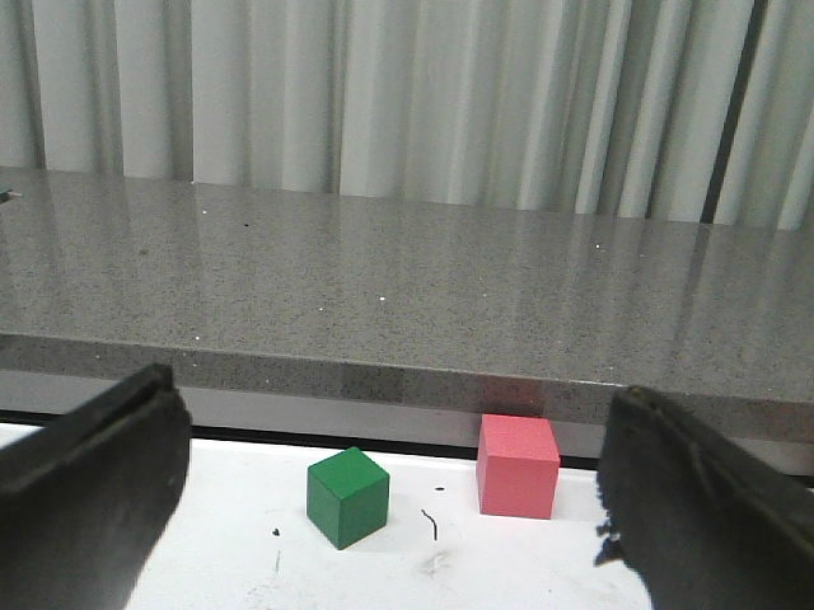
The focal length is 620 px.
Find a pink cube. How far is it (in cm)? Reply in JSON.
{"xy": [518, 454], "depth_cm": 51.3}
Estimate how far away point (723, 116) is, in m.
1.11
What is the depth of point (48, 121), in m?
1.16
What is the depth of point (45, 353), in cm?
58.3
